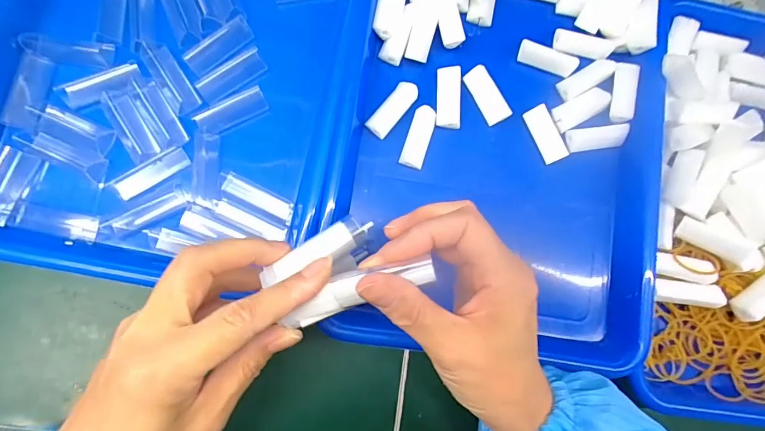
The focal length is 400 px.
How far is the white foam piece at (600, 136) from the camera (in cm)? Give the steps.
Endpoints: (565, 141), (628, 133)
Actual size ≈ 5.1 cm
Size in the image = √((628 − 565)² + (141 − 133)²) = 64 px
Distance = focal length × actual size ÷ size in the image = 400 × 5.1 ÷ 64 = 31.9 cm
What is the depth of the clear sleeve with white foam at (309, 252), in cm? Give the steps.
Endpoints: (264, 288), (372, 222)
Actual size ≈ 7.1 cm
Size in the image = √((372 − 264)² + (288 − 222)²) = 127 px
Distance = focal length × actual size ÷ size in the image = 400 × 7.1 ÷ 127 = 22.4 cm
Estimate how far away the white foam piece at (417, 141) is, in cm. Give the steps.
Endpoints: (428, 105), (409, 167)
Actual size ≈ 5.0 cm
Size in the image = √((428 − 409)² + (167 − 105)²) = 65 px
Distance = focal length × actual size ÷ size in the image = 400 × 5.0 ÷ 65 = 30.8 cm
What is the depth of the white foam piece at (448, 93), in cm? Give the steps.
Endpoints: (449, 66), (448, 128)
Actual size ≈ 4.8 cm
Size in the image = √((449 − 448)² + (128 − 66)²) = 62 px
Distance = focal length × actual size ÷ size in the image = 400 × 4.8 ÷ 62 = 31.0 cm
